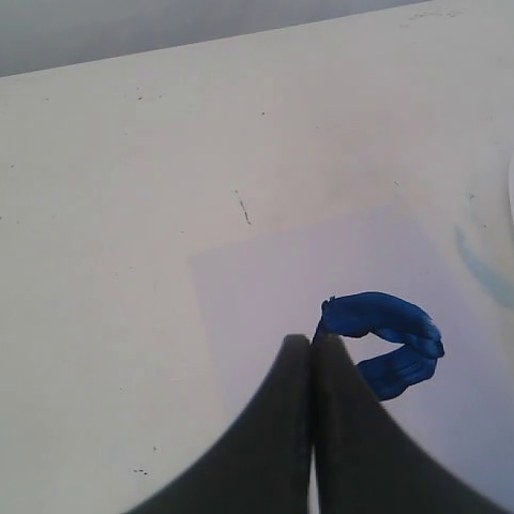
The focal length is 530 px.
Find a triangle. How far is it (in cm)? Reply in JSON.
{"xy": [394, 316], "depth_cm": 43.6}
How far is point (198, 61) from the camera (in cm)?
63.7
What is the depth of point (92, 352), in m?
0.41
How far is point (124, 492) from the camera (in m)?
0.35
